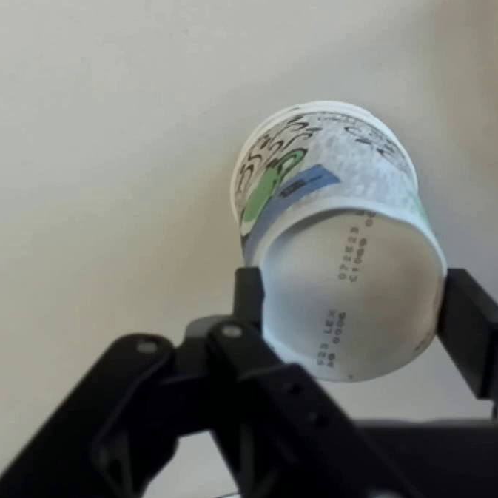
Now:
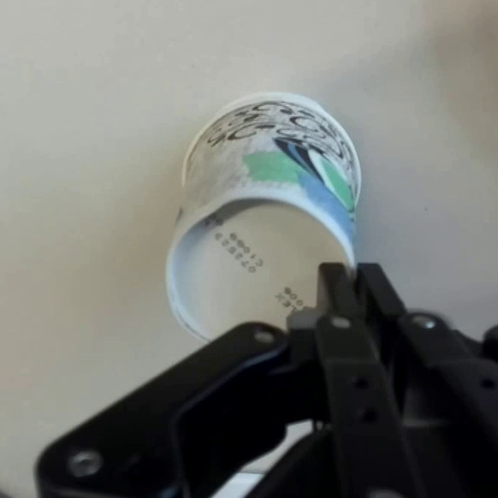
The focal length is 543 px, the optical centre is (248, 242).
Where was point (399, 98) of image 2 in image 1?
[404, 131]
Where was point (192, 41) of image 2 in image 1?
[202, 88]
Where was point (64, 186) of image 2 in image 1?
[86, 229]
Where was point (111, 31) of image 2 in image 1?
[124, 83]
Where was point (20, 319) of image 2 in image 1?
[49, 354]
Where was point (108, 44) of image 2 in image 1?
[121, 95]
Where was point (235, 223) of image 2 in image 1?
moved
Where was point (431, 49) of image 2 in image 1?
[432, 84]
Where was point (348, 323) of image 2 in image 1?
on the gripper
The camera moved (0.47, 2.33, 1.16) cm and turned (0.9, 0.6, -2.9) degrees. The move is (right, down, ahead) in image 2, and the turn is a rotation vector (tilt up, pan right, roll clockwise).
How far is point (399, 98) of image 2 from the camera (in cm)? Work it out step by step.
In image 1: (404, 131)
Lens distortion: small
With the camera's turn undone = (404, 131) rotated by (-0.9, -0.6, 2.9) degrees = (403, 148)
Disparity in y = 148 - 98 = 50 px
Pixels from centre = 148 - 242 = -94 px
Depth = (focal length * move down - pixels from centre * move ahead) / disparity = (543 * 2.33 - (-94) * 1.16) / 50 = (1265.19 - (-109.04)) / 50 = 1374.23 / 50 = 27.5 cm
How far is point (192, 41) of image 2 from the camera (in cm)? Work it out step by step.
In image 1: (202, 88)
Lens distortion: small
With the camera's turn undone = (202, 88) rotated by (-0.9, -0.6, 2.9) degrees = (204, 95)
Disparity in y = 95 - 41 = 54 px
Pixels from centre = 95 - 242 = -147 px
Depth = (focal length * move down - pixels from centre * move ahead) / disparity = (543 * 2.33 - (-147) * 1.16) / 54 = (1265.19 - (-170.52)) / 54 = 1435.71 / 54 = 26.6 cm
